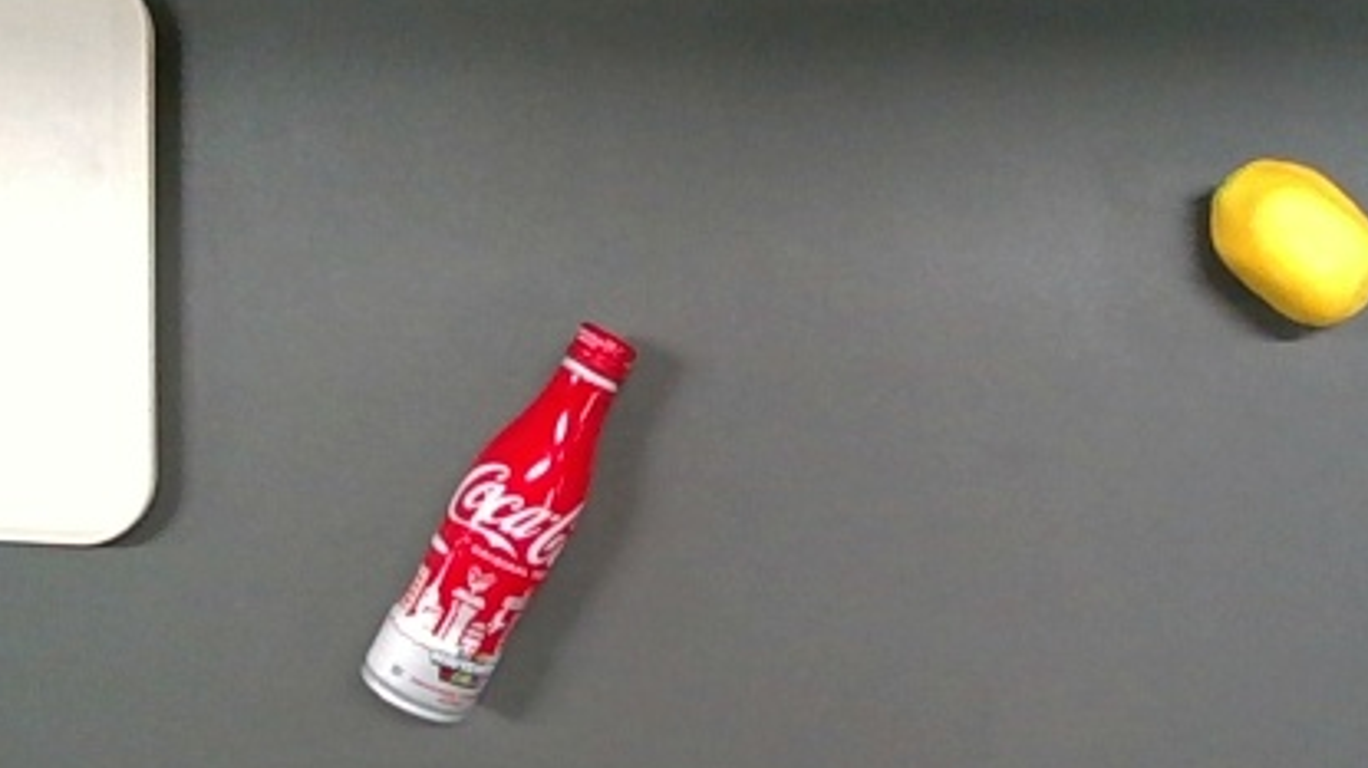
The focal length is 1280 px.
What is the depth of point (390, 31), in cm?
57.1
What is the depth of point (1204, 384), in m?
0.583
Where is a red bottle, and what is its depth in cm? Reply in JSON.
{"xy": [512, 512], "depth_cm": 54.9}
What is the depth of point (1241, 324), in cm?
58.0
